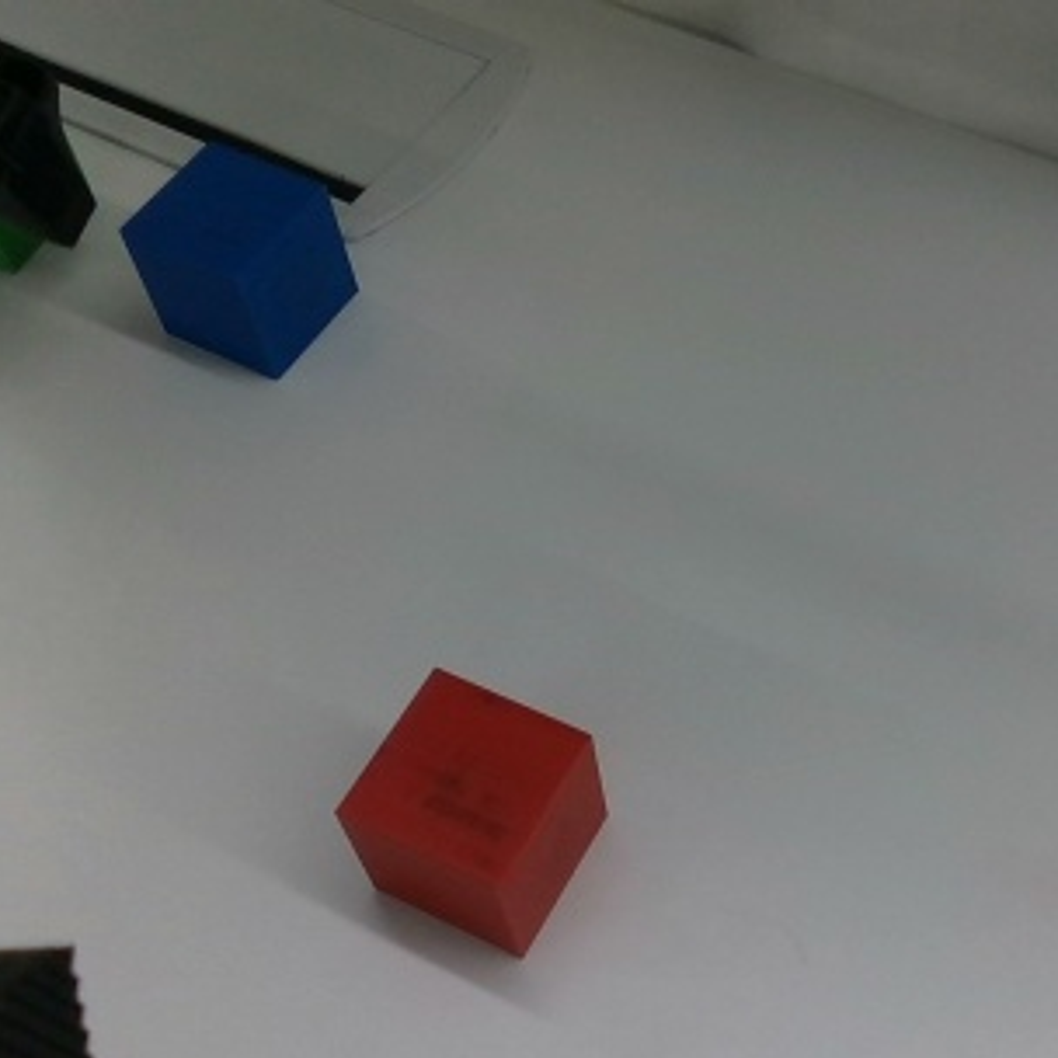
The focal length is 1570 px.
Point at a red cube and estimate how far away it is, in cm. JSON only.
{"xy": [468, 812], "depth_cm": 40.0}
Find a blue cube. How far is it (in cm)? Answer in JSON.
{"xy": [234, 245], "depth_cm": 51.4}
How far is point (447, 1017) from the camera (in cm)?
43.0
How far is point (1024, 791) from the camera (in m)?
0.459
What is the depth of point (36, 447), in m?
0.535
